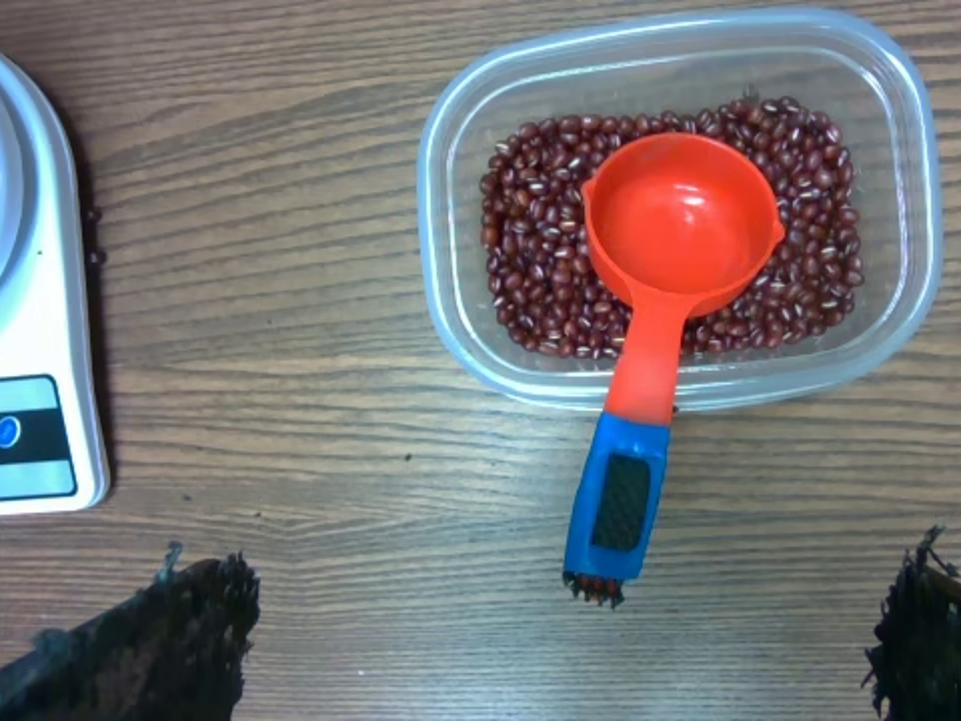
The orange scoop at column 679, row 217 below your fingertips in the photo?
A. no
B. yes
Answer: A
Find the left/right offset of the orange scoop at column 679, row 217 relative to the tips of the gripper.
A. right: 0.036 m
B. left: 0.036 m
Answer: A
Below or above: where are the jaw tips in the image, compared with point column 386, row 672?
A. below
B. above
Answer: B
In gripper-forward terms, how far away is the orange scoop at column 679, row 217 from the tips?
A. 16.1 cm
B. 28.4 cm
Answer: A
